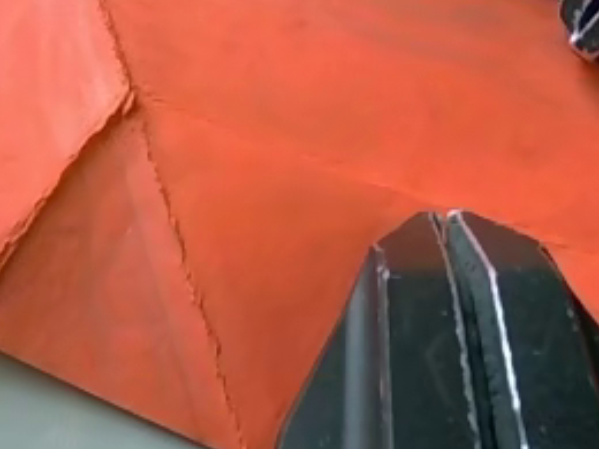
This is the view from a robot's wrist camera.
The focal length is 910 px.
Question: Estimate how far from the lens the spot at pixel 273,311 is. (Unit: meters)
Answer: 0.097 meters

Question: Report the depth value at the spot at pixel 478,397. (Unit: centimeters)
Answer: 6.3 centimeters

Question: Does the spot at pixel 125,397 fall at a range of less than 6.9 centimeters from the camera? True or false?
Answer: false

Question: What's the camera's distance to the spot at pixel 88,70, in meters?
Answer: 0.111 meters

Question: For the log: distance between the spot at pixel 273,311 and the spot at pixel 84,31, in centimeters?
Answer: 4.5 centimeters

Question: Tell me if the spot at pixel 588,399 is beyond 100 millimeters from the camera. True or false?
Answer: false

